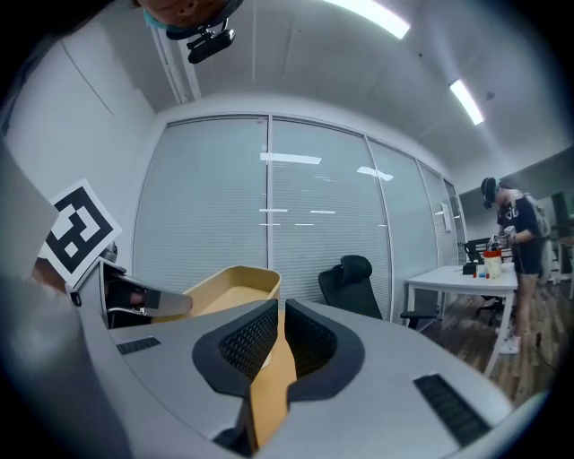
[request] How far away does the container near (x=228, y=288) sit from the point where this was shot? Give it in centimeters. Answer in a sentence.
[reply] The estimated depth of the container near (x=228, y=288) from the camera is 22.6 centimeters.
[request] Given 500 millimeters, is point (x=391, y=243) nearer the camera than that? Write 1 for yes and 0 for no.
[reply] 0
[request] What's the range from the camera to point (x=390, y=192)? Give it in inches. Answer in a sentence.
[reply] The estimated depth of point (x=390, y=192) from the camera is 46.4 inches.
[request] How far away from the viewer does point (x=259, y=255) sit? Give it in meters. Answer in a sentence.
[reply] Point (x=259, y=255) lies at roughly 0.882 meters from the camera.
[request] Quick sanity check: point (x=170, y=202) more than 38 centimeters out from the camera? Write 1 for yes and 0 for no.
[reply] 1
